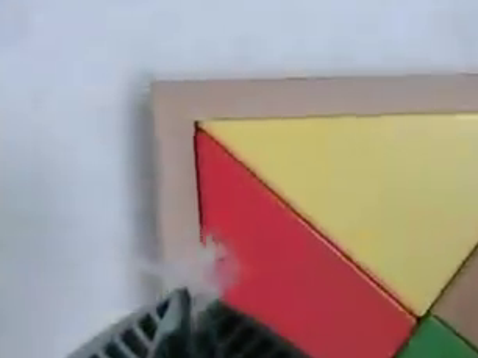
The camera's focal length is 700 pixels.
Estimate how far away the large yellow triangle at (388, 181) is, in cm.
16.1
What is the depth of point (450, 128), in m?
0.166
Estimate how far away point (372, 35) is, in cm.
17.8
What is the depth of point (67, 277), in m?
0.158
